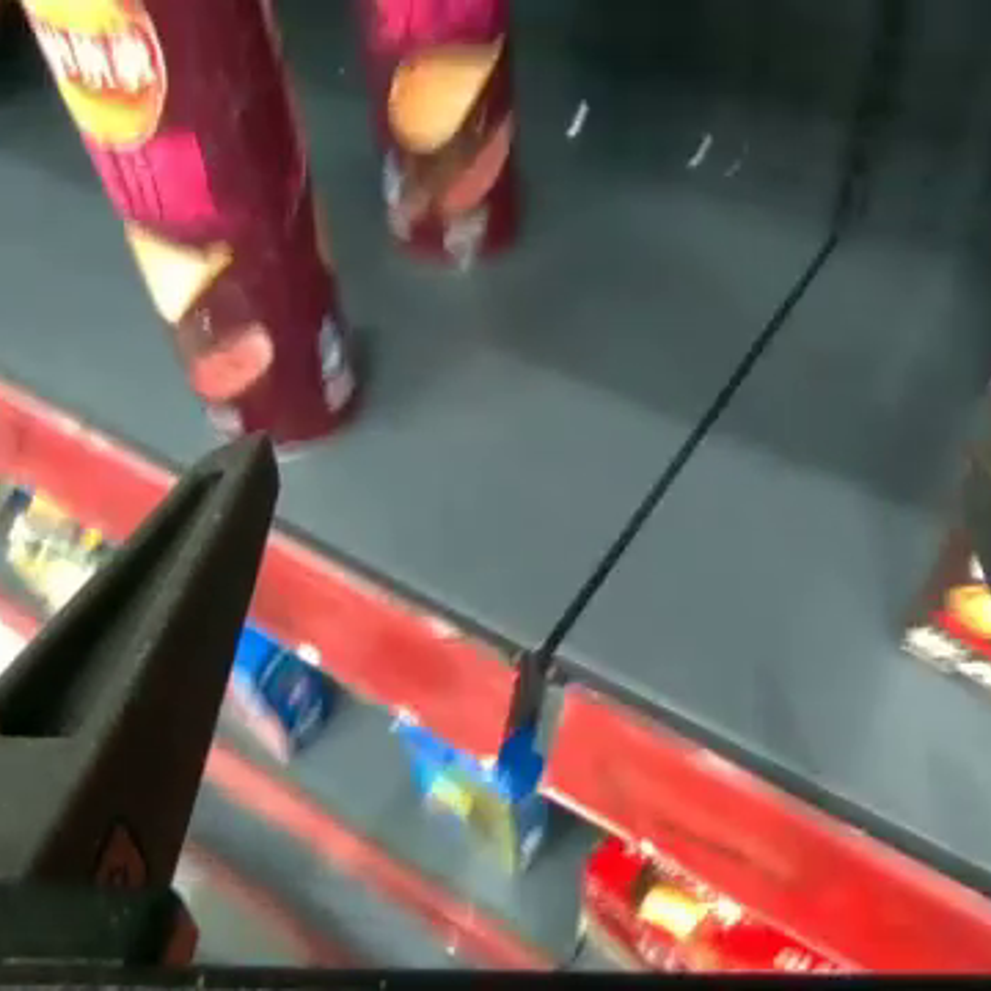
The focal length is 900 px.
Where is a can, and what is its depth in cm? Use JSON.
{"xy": [163, 64], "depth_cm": 24.3}
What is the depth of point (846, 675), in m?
0.283
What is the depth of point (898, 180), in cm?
44.0
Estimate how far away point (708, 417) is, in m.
0.365
